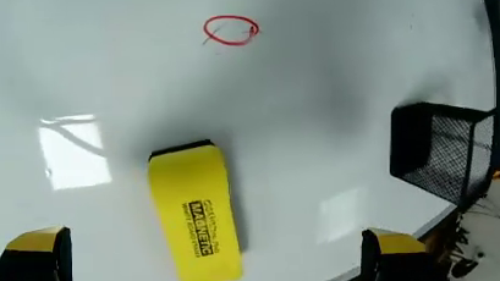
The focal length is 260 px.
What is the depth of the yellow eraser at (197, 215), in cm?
16.8
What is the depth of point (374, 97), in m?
0.205
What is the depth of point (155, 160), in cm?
15.8
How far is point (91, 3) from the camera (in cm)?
15.6
